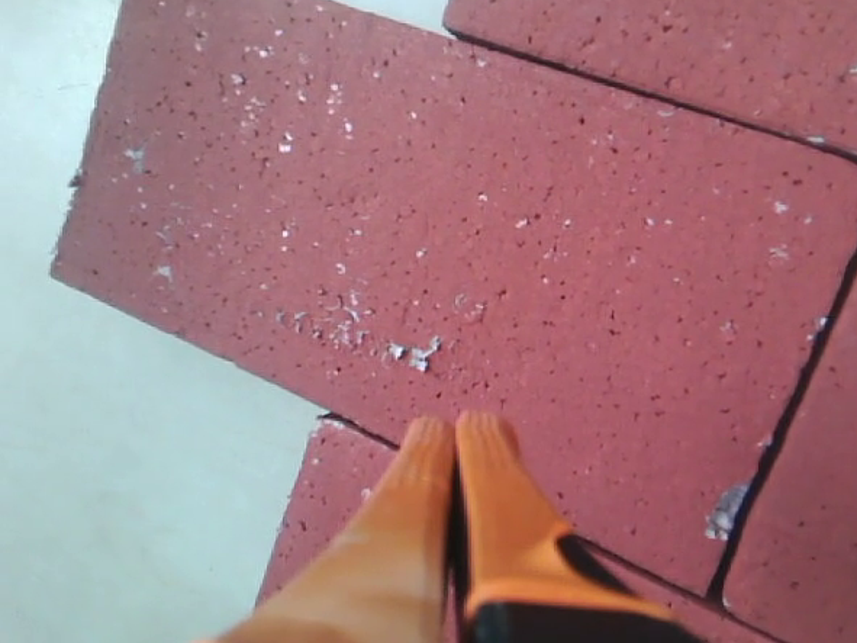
fingertip-to-red brick at (830, 571) lateral offset: Right 9.3 centimeters
the red brick at (830, 571) along-axis offset from fingertips: 4.1 centimeters
